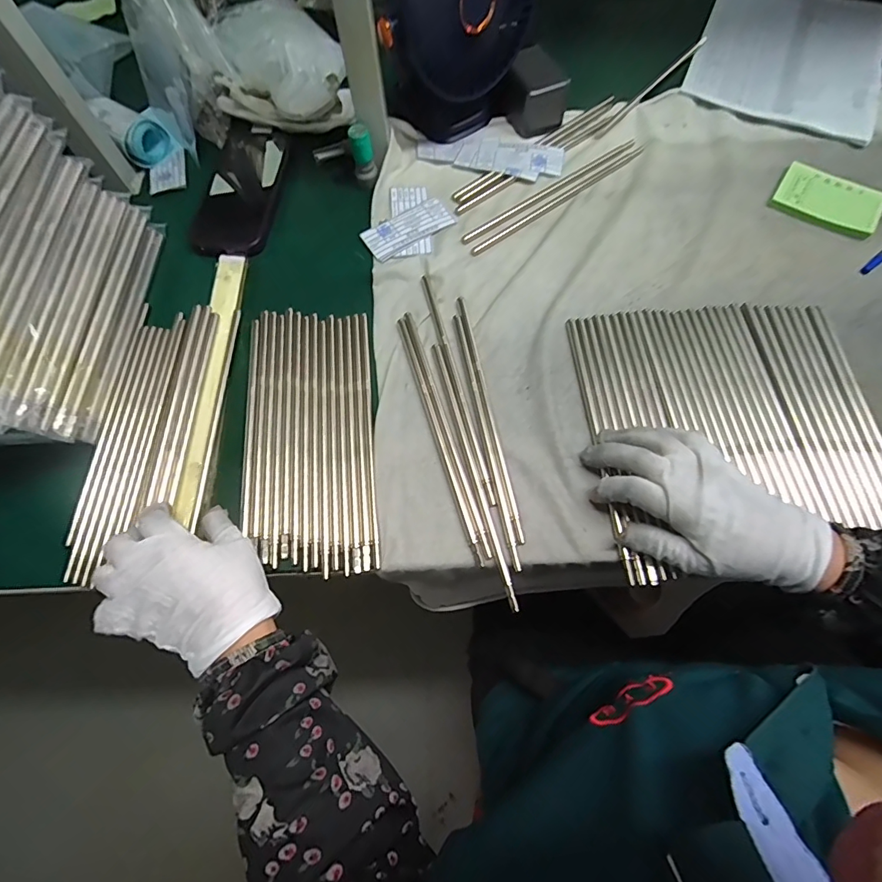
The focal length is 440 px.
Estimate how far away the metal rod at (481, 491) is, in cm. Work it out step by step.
Edge pixels: (437, 343), (518, 611)
Actual span ~ 23.1 cm
Span in pixels = sqrt((518 - 437)**2 + (611 - 343)**2) = 280 px
Depth = focal length * actual span / span in pixels = 440 * 23.1 / 280 = 36.3 cm
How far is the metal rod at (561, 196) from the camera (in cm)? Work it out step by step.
Edge pixels: (471, 248), (641, 146)
Actual span ~ 20.7 cm
Span in pixels = sqrt((641 - 471)**2 + (248 - 146)**2) = 198 px
Depth = focal length * actual span / span in pixels = 440 * 20.7 / 198 = 46.0 cm
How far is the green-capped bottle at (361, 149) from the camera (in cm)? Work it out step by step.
Edge pixels: (356, 122), (369, 184)
Actual span ~ 6.6 cm
Span in pixels = sqrt((369 - 356)**2 + (184 - 122)**2) = 63 px
Depth = focal length * actual span / span in pixels = 440 * 6.6 / 63 = 46.1 cm
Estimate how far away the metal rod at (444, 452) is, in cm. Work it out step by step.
Edge pixels: (402, 316), (486, 564)
Actual span ~ 22.3 cm
Span in pixels = sqrt((486 - 402)**2 + (564 - 316)**2) = 262 px
Depth = focal length * actual span / span in pixels = 440 * 22.3 / 262 = 37.5 cm
